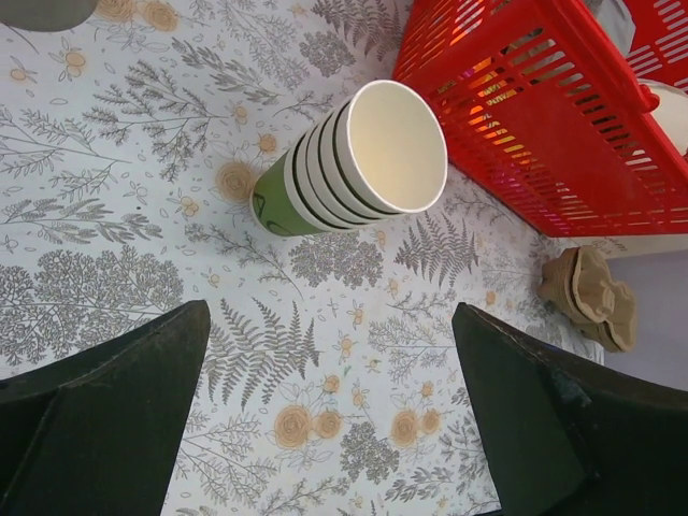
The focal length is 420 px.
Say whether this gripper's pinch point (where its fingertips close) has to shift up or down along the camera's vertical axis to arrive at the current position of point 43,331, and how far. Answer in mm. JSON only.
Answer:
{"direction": "down", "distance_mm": 32}

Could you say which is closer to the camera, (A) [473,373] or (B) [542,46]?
(A) [473,373]

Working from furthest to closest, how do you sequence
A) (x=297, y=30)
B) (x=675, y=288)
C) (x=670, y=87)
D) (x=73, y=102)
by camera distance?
1. (x=675, y=288)
2. (x=670, y=87)
3. (x=297, y=30)
4. (x=73, y=102)

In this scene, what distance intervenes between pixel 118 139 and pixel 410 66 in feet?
1.054

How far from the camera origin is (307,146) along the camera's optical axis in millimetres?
288

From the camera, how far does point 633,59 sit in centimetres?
63.8

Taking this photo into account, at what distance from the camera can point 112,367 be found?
0.285ft

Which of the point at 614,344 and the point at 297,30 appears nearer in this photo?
the point at 297,30

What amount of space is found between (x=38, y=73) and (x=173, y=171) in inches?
4.62

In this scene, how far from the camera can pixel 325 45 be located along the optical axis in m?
0.475

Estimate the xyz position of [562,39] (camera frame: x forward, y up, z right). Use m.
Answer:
(0.327, 0.175, 0.178)

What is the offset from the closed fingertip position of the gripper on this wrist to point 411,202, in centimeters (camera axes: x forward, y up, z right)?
(12.9, 5.7, 5.1)

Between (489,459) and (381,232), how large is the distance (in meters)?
0.384

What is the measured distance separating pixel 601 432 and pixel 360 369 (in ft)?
1.296

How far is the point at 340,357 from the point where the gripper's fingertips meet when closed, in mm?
303

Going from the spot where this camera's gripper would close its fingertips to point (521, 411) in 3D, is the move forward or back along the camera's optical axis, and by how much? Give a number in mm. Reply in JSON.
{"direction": "back", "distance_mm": 52}

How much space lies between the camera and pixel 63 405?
0.071 metres

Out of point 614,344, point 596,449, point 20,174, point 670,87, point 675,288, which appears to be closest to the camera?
point 596,449

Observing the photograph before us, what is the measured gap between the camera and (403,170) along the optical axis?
0.293 metres

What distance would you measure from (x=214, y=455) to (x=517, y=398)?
326 millimetres

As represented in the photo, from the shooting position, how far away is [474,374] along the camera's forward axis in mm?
129

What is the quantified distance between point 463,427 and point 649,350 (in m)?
0.455

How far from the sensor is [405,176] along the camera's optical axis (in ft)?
0.956

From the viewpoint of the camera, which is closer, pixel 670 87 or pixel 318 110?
pixel 318 110

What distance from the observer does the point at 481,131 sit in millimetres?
483

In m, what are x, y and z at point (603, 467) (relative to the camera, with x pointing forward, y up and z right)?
(0.068, -0.034, 0.044)

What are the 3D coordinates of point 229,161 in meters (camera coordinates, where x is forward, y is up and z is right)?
(0.395, 0.094, -0.100)
